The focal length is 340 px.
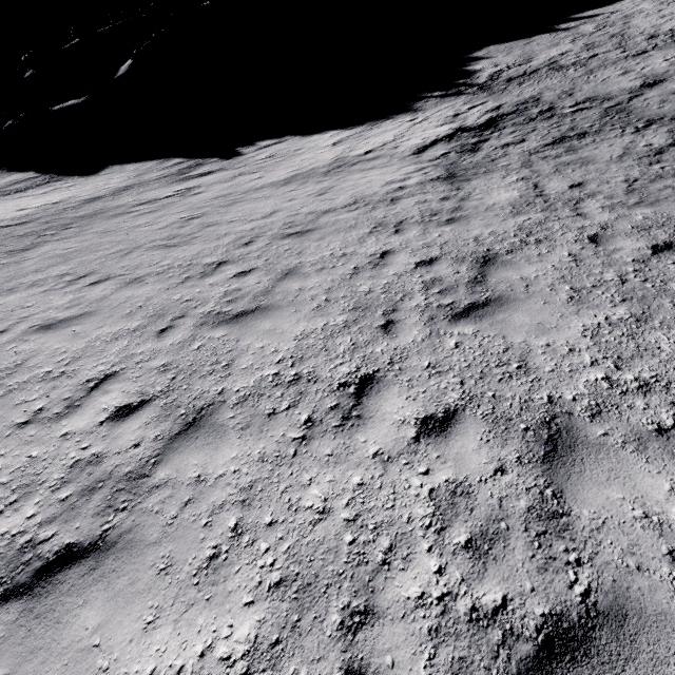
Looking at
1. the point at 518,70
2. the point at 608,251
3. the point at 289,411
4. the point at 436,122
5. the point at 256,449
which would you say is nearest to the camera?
the point at 256,449

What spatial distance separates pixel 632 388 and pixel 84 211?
2182cm

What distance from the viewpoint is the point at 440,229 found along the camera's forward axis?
27.2 ft

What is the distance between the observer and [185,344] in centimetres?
583

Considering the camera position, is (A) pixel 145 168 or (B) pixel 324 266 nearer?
(B) pixel 324 266

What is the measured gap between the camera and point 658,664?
2.08 metres

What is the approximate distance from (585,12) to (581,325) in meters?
47.4

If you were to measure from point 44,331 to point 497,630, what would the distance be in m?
8.77

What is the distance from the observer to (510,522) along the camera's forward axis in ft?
9.37

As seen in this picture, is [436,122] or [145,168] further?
[145,168]

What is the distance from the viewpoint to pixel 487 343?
15.5 feet

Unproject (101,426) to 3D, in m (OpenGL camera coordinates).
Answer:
(-3.13, -1.19, -4.49)

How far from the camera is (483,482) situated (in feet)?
10.4

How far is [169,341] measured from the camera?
598 cm

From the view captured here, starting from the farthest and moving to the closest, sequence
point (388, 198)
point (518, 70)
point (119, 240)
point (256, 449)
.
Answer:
point (518, 70), point (119, 240), point (388, 198), point (256, 449)

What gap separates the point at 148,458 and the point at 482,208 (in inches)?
366

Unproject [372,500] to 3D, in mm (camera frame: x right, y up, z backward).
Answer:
(331, -1529, -3166)

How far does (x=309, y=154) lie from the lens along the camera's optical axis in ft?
62.6

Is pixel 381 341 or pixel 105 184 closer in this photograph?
pixel 381 341

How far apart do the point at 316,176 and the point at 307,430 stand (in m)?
14.0

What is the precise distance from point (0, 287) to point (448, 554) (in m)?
13.0

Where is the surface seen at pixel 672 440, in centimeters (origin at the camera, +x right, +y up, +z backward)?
(323, -99, -325)

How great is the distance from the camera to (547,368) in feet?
13.8
